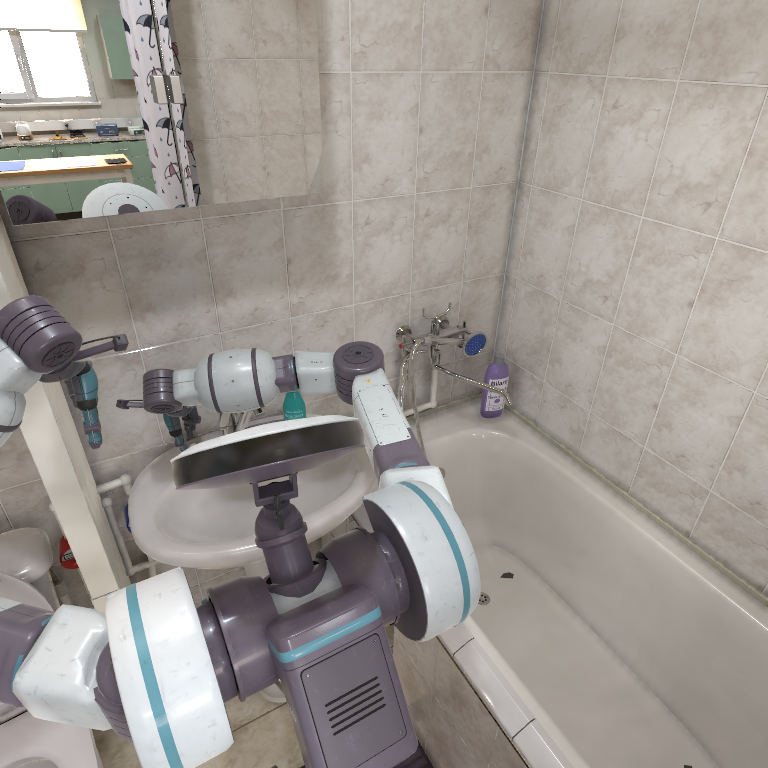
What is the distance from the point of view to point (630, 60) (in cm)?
128.6

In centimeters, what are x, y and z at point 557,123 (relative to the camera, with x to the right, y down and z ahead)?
(48.7, -73.1, 151.3)

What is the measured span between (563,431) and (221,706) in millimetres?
1436

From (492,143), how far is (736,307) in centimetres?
80.4

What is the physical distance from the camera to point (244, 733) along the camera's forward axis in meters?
1.637

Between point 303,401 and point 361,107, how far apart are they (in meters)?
0.784

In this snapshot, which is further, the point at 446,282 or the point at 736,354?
the point at 446,282

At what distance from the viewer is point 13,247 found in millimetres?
1117

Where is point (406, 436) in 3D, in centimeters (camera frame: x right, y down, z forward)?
(4.2, 9.8, 100.9)

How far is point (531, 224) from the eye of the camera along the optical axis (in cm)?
169.4

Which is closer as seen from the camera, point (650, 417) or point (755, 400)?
point (755, 400)

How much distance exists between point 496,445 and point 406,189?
926 mm

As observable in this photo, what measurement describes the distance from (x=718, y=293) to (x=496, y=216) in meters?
0.709

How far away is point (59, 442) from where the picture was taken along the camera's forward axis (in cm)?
102.5

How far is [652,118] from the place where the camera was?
127.4cm

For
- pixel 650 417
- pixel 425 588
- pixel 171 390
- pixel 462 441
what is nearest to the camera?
pixel 425 588

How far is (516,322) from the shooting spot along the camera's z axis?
6.133ft

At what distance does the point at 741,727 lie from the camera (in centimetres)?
135.0

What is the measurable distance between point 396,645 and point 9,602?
1116 mm

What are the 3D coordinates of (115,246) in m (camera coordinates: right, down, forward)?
(-0.603, -0.309, 1.212)

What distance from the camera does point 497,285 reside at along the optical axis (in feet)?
6.121

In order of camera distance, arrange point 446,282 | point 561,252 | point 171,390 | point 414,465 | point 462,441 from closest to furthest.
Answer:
point 414,465 < point 171,390 < point 561,252 < point 446,282 < point 462,441

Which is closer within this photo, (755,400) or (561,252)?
(755,400)
